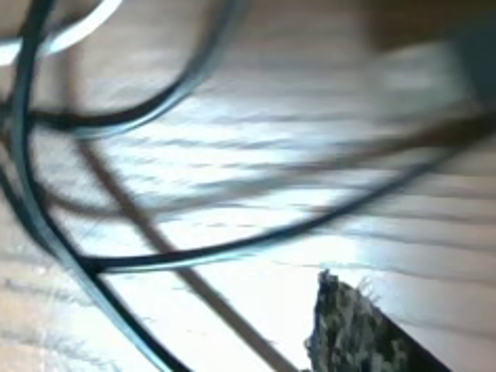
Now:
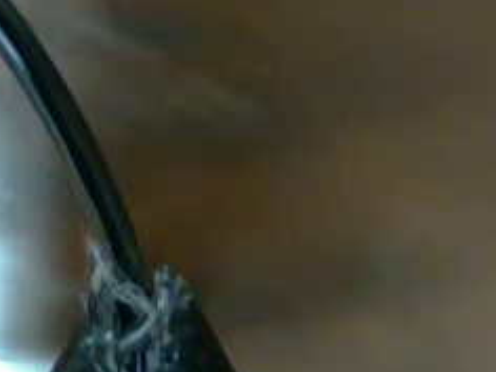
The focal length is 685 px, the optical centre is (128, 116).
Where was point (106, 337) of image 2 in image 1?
on the gripper
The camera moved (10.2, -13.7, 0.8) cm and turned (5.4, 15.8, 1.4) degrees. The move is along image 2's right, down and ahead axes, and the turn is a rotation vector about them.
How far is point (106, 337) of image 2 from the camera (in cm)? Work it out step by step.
In image 1: it moves with the camera, so can't triangulate
Estimated depth ~ 8.4 cm
